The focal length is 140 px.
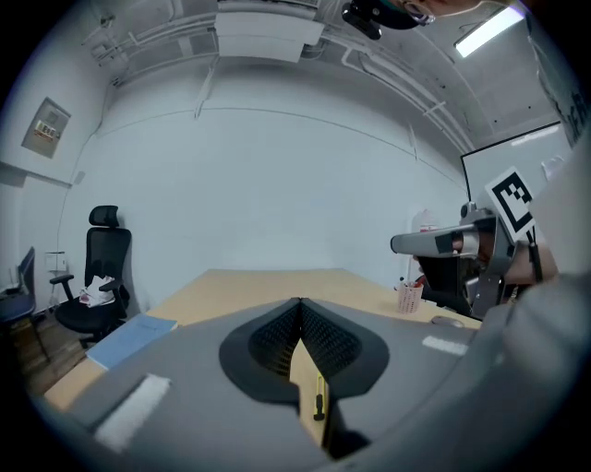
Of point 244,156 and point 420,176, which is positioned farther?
point 420,176

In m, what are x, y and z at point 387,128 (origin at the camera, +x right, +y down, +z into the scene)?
(1.113, -1.310, 1.295)

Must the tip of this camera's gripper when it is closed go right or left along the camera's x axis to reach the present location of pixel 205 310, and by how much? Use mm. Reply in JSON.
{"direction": "left", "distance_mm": 305}

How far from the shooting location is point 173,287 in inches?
31.12

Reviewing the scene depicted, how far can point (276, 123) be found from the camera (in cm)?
97.8

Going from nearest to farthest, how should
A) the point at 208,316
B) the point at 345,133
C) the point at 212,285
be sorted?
the point at 208,316 → the point at 212,285 → the point at 345,133

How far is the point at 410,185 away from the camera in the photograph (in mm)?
1343

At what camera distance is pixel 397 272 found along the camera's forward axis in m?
1.277

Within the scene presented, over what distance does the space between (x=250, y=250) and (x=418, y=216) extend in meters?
1.809

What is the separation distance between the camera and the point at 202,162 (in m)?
0.846

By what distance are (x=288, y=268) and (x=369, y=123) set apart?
1.770m

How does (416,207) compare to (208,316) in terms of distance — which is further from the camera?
(416,207)

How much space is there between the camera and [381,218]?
3.971ft

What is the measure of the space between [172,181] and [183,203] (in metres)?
0.211

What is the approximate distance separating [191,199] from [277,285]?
2.738 ft

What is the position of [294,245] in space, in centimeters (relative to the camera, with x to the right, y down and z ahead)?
(-2.2, 8.3, 100.4)

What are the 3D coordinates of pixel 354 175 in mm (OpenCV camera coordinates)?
(507, -524, 1139)

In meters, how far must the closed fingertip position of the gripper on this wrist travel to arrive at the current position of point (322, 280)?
0.708

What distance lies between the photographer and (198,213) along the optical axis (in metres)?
0.845

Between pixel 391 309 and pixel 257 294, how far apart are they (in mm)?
528

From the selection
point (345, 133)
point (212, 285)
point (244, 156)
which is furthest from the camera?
point (345, 133)

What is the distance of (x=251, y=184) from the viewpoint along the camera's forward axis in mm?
935

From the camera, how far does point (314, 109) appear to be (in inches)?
41.89

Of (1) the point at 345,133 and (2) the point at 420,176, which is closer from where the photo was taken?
(1) the point at 345,133

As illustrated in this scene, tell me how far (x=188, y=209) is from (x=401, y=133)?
99.19 inches

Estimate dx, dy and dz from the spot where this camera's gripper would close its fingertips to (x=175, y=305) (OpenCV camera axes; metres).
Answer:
(-0.419, 0.190, 0.243)

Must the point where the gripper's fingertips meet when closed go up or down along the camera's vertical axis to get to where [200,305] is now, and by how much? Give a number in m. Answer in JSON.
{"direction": "down", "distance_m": 0.193}
